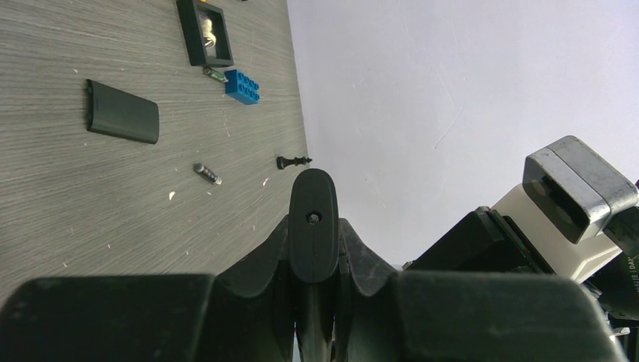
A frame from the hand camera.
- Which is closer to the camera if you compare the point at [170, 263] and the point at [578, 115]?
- The point at [170, 263]
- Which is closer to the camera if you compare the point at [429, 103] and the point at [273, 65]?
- The point at [273, 65]
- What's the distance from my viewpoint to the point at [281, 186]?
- ~0.621 meters
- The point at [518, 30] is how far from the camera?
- ~0.688 meters
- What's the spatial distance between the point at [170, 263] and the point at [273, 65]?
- ~0.446 meters
